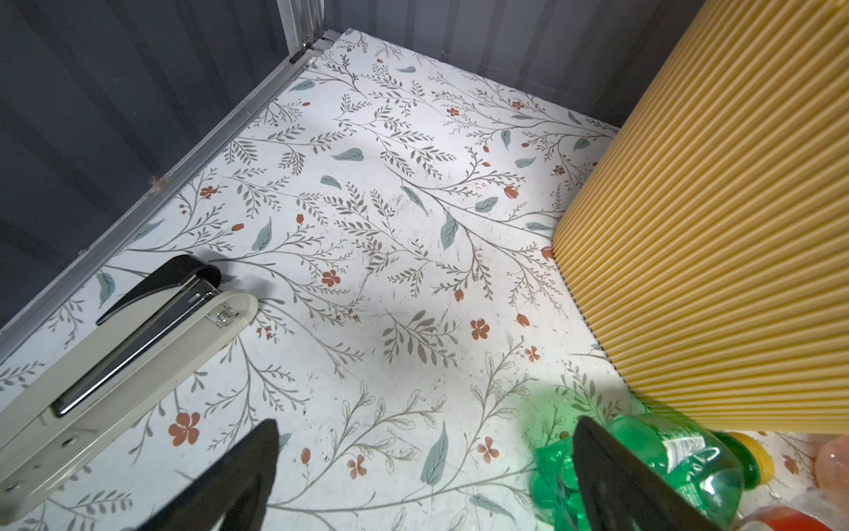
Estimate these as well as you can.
A person facing the same way as the camera: which side of the stapler near 175,319 is the green bottle near 709,465 on for them, left or right?
right
A list of the two items meant to run from right to left was accidentally written left to right. Which item heads that mistaken list, the green bottle near 709,465 or the stapler near 175,319?
the stapler
If a level laser beam moves downward across the image from its top, which of the stapler near 175,319 or the green bottle near 709,465 does it cross first?
the stapler
